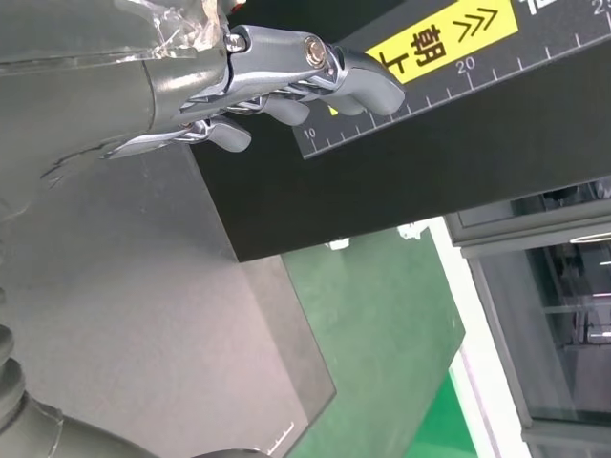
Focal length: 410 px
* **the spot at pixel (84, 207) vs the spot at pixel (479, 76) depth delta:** 0.05 m
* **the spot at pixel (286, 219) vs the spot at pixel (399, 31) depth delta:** 0.07 m
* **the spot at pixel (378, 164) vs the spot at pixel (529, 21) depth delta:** 0.05 m
